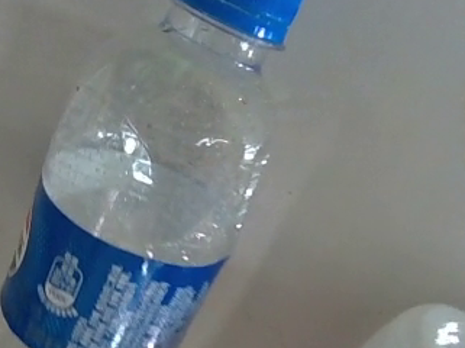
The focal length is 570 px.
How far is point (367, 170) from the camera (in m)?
0.175
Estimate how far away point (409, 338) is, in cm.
15.2
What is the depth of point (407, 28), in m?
0.156
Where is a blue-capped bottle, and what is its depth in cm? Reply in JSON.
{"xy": [157, 155], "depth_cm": 13.0}
